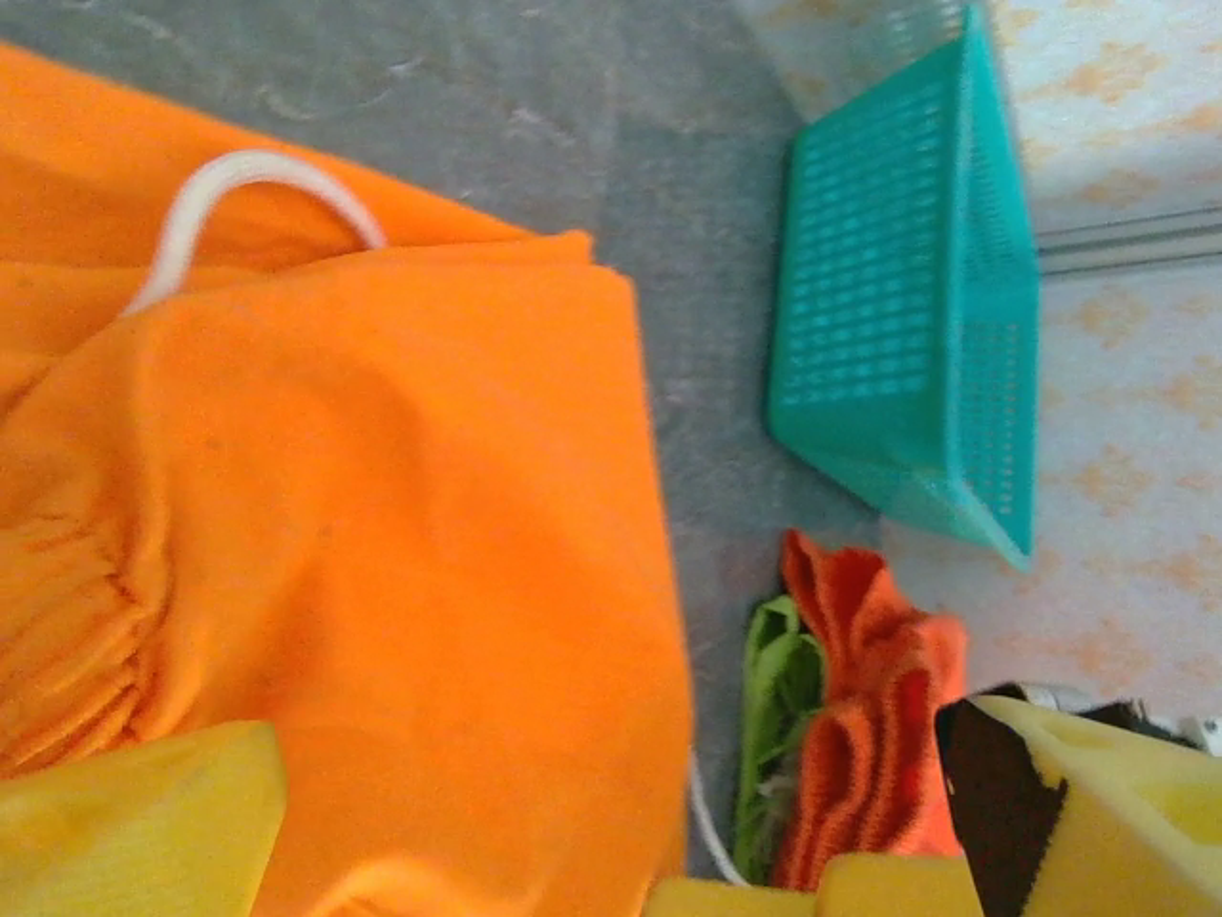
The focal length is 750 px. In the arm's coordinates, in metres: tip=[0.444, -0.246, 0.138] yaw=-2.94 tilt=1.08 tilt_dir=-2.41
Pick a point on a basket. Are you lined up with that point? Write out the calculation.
Basket: at (911, 325)
Where the gripper would land if it went straight down: (203, 646)
Error right in the image ≈ 0.298 m
Error up in the image ≈ 0.099 m
Image right, in the arm's axes = (cos(yaw), sin(yaw)) = (cos(-2.94), sin(-2.94)) = (-0.980, -0.200)
Image up, in the arm's axes = (-sin(yaw), cos(yaw)) = (0.200, -0.980)
Move = error right · image right + error up · image up = 0.298 · (-0.980, -0.200) + 0.099 · (0.200, -0.980) = (-0.272, -0.157) m
New position = tip + move = (0.444, -0.246) + (-0.272, -0.157) = (0.172, -0.403) m
Distance to move = √((-0.272)² + (-0.157)²) = 0.314 m
Lined up (within 0.02 m)? 0.314 ≥ 0.02, so no
